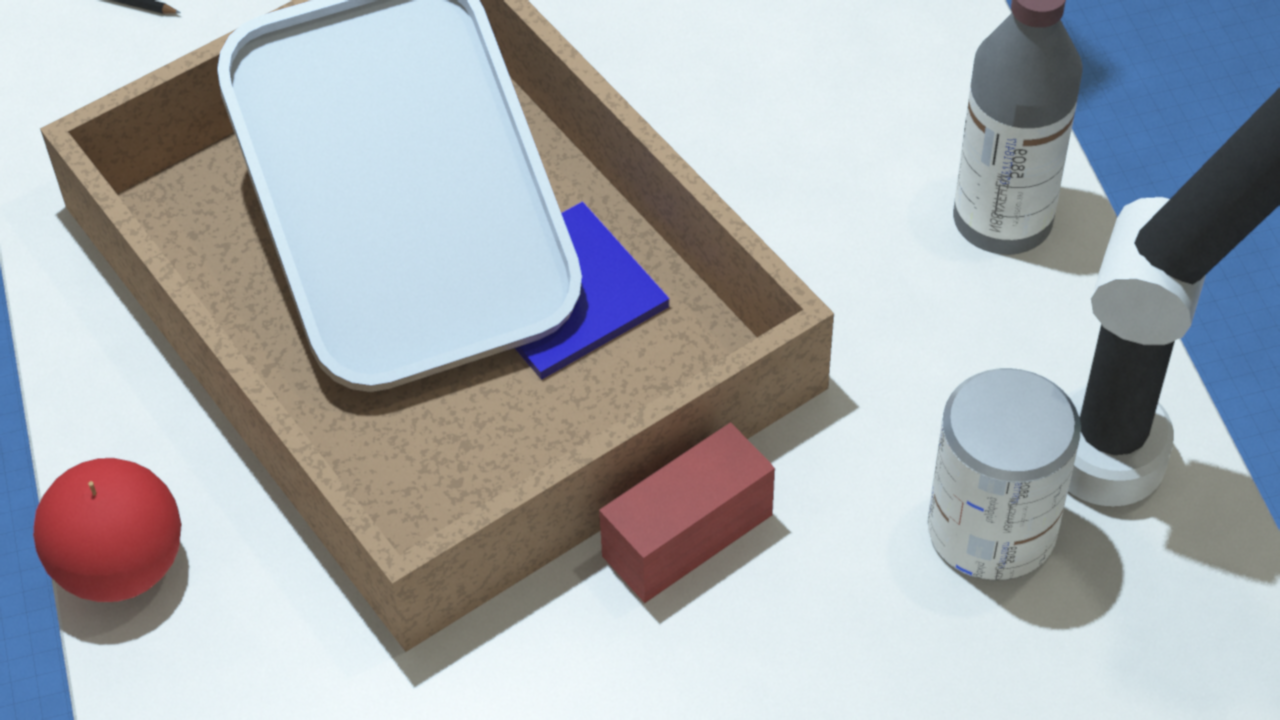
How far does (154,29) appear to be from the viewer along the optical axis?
1626 millimetres

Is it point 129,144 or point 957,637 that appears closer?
point 957,637

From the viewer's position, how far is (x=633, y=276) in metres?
1.48

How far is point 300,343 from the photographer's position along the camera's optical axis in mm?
1466

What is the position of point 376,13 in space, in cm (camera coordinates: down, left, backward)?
(-21.3, 16.2, -148.9)

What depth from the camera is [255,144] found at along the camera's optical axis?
1.46 m

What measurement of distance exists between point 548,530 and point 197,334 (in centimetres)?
23.3

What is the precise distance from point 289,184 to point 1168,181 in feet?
4.16

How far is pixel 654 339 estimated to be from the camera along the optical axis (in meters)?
1.46

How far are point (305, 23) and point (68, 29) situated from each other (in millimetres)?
232

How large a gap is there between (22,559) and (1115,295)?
1.29 metres

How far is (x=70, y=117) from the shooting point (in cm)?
148.0

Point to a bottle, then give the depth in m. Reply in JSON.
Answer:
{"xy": [1017, 130], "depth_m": 1.407}

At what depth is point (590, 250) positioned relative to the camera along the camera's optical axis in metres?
1.49

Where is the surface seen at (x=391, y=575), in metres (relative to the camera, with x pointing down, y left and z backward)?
(0.115, 0.132, -1.285)

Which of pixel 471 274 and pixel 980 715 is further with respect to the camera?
pixel 471 274

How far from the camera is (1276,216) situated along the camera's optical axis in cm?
244.2

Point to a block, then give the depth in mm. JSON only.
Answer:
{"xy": [687, 512], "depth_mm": 1335}

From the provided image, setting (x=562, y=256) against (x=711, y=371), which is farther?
(x=562, y=256)
